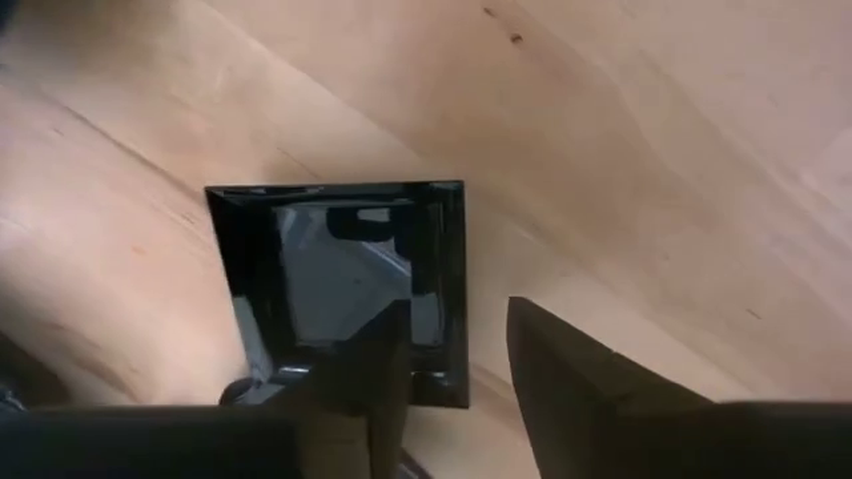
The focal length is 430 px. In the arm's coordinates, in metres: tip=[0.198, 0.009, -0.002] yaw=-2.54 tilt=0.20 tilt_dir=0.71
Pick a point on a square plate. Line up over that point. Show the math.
Square plate: at (340, 286)
Where the gripper would land: (469, 296)
Gap right in the image ≈ -0.037 m
Gap up in the image ≈ 0.000 m
Image right, in the arm's axes = (cos(yaw), sin(yaw)) = (cos(-2.54), sin(-2.54)) = (-0.824, -0.566)
Image up, in the arm's axes = (-sin(yaw), cos(yaw)) = (0.566, -0.824)
Move = gap right × image right + gap up × image up = -0.037 × (-0.824, -0.566) + 0.000 × (0.566, -0.824) = (0.030, 0.021) m
Target = tip + move = (0.198, 0.009) + (0.030, 0.021) = (0.228, 0.030) m
Length of the move = √(0.030² + 0.021²) = 0.037 m
Already lined up (within 0.02 m)? 0.037 ≥ 0.02, so no
